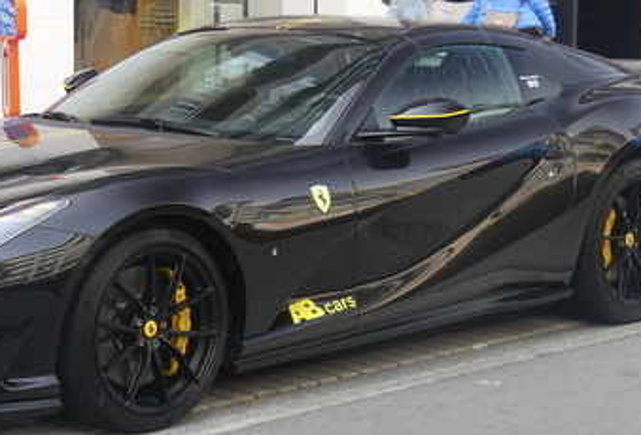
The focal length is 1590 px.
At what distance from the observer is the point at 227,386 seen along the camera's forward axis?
6050mm

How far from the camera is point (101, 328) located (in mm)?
5132

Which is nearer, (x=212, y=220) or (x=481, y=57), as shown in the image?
(x=212, y=220)

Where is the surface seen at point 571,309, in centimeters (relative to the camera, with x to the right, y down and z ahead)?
(113, 41, 722)

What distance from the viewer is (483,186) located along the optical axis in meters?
6.40

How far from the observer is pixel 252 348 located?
560 cm

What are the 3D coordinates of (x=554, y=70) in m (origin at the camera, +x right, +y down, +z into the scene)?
(1.03, -0.64, 7.07)

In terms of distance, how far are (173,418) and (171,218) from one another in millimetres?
688

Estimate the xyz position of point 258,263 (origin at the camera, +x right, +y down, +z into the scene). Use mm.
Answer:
(-218, 162, 5549)

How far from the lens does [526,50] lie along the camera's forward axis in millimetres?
7034

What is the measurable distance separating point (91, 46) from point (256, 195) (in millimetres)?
9657

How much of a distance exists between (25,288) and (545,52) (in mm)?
3073

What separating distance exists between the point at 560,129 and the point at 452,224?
0.83m

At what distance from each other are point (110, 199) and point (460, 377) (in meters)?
1.81

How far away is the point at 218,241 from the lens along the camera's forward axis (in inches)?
215

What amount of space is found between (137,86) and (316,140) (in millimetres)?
1067

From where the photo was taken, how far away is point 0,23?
9908 mm

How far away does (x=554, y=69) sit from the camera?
7074 mm

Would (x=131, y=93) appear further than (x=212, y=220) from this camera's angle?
Yes

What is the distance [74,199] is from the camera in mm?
5106

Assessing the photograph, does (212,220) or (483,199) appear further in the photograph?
(483,199)
